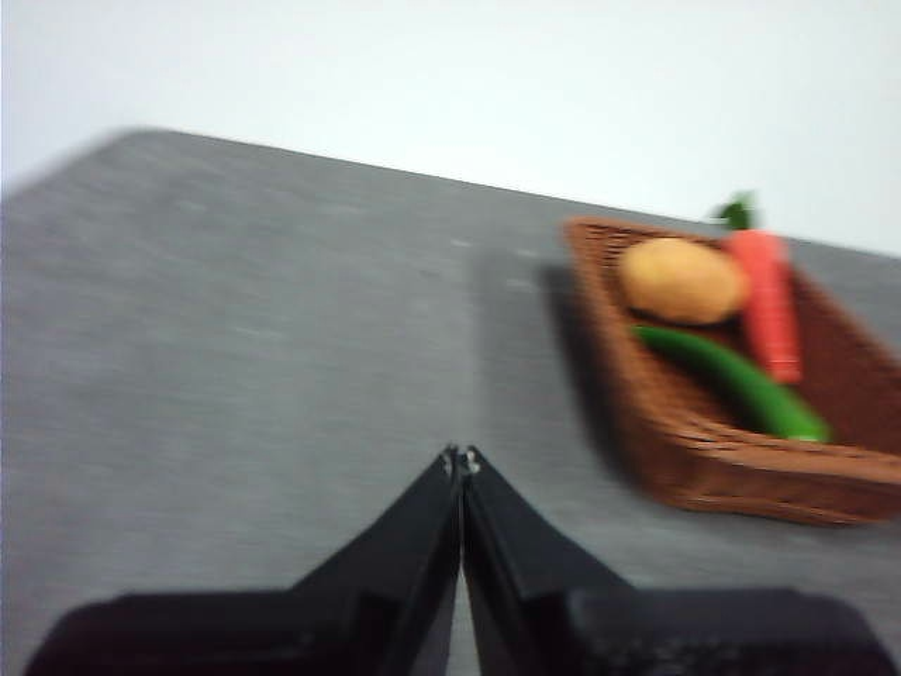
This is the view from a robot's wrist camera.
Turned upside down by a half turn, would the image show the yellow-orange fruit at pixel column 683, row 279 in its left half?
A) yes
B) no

A) yes

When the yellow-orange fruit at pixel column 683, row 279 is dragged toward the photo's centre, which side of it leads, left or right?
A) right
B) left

B) left

